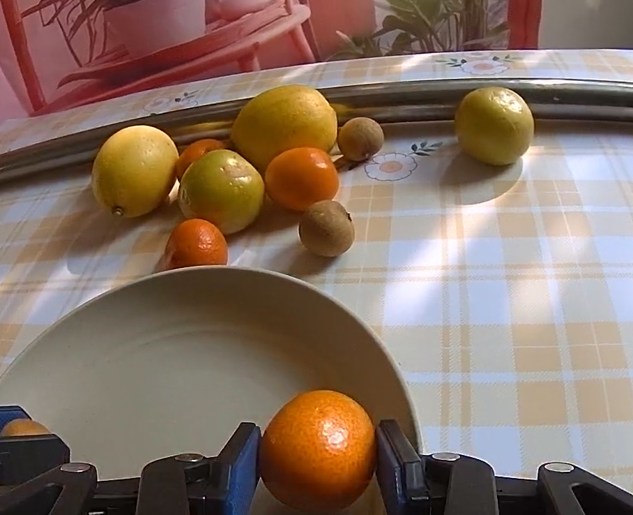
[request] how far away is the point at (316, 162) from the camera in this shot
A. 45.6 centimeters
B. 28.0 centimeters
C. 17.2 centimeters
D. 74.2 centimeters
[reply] B
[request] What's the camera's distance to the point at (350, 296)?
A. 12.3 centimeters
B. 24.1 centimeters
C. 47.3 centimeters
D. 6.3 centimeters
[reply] B
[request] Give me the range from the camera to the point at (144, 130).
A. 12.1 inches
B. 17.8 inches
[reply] A
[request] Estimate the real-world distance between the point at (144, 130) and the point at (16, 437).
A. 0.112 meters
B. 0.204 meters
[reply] B
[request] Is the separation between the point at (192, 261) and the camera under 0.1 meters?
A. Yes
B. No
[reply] B
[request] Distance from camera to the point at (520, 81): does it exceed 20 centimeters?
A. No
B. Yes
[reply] B
